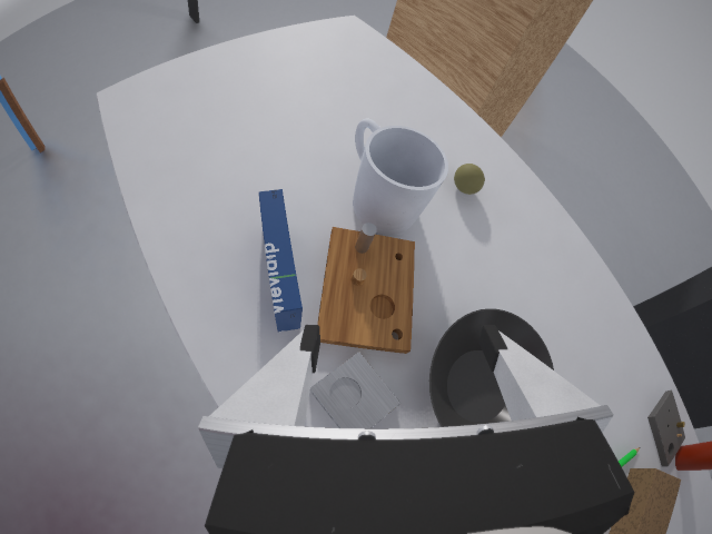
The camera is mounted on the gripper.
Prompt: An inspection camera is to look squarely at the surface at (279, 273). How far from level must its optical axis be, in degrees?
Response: 90°

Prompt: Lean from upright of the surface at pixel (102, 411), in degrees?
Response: 90°

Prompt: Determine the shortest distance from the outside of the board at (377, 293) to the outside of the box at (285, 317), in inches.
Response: 0.6 inches

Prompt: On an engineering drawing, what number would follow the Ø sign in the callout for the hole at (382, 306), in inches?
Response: 1.0 inches

